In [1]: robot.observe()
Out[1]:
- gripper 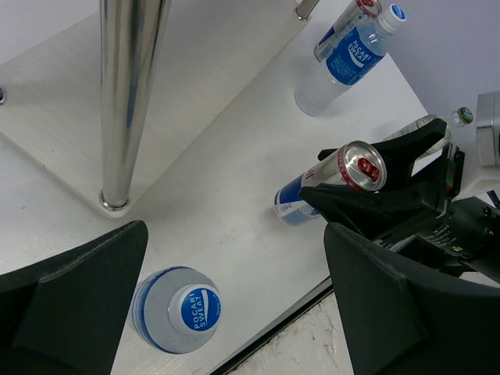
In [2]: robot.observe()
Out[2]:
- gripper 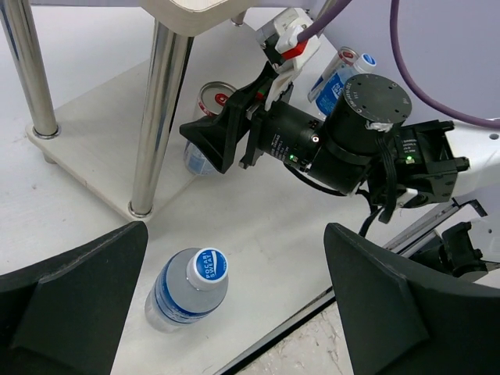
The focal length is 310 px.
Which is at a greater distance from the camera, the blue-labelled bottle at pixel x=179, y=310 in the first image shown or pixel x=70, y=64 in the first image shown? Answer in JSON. {"value": "pixel x=70, y=64 in the first image shown"}
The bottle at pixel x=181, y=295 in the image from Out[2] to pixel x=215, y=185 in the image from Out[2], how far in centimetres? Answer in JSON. {"value_cm": 28}
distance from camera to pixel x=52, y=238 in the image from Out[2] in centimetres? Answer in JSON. {"value_cm": 39}
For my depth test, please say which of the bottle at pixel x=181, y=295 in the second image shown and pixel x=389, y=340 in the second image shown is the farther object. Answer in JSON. {"value": "bottle at pixel x=181, y=295 in the second image shown"}
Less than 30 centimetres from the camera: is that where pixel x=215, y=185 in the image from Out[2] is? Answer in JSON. {"value": false}
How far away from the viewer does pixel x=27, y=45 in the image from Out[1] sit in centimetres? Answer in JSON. {"value_cm": 39}
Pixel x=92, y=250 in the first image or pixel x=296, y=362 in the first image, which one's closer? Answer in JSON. {"value": "pixel x=92, y=250 in the first image"}
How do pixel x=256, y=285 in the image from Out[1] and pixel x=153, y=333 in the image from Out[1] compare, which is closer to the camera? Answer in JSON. {"value": "pixel x=153, y=333 in the image from Out[1]"}
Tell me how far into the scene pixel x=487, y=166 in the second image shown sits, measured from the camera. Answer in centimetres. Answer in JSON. {"value_cm": 27}
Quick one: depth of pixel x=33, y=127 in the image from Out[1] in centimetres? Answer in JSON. {"value_cm": 30}
